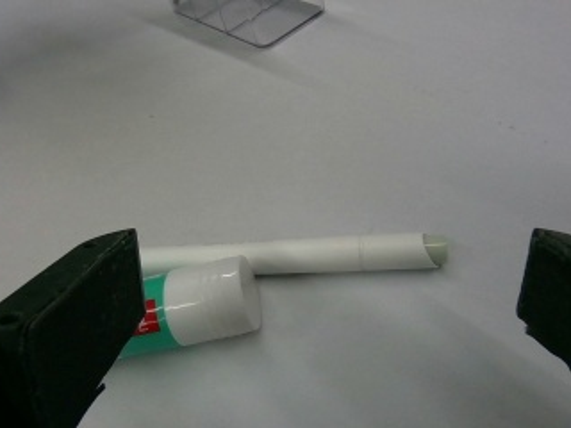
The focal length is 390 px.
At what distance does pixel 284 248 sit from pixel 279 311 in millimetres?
23

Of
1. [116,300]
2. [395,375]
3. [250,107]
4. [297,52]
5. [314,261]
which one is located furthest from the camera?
[297,52]

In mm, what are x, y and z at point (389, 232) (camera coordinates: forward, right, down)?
(148, 40, 7)

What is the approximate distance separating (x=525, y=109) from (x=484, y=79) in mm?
28

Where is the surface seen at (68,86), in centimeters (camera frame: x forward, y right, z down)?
(28.2, -15.7, -9.2)

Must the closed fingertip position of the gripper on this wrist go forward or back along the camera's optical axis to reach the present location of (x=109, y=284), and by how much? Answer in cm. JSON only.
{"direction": "back", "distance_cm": 3.7}

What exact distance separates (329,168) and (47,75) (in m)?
0.254

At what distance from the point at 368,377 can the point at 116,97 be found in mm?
233

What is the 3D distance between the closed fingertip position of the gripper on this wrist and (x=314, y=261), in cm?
3.2

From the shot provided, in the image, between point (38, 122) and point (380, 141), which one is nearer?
point (380, 141)

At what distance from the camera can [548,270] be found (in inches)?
3.06

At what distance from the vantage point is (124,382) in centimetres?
13.5

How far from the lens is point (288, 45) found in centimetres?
25.1

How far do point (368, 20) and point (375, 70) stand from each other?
0.186 feet

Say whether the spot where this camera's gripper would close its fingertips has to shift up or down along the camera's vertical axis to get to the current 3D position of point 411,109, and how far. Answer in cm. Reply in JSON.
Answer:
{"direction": "up", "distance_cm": 5.8}

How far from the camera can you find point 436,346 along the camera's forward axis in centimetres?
12.0

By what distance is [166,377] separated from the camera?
13.3 cm

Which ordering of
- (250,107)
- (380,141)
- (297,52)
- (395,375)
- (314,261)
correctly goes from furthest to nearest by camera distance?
(297,52)
(250,107)
(380,141)
(314,261)
(395,375)

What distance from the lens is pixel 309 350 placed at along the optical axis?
12.8 cm

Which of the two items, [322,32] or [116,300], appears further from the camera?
[322,32]

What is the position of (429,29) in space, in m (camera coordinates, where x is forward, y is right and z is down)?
(0.228, 0.086, -0.110)

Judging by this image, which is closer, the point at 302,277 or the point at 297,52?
the point at 302,277

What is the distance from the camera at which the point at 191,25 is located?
0.300 m

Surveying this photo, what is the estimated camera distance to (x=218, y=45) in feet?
0.888

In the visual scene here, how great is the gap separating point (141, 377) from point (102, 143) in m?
0.146

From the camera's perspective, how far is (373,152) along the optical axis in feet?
0.580

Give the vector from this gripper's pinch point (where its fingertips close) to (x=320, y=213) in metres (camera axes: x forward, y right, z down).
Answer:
(0.050, 0.003, -0.007)
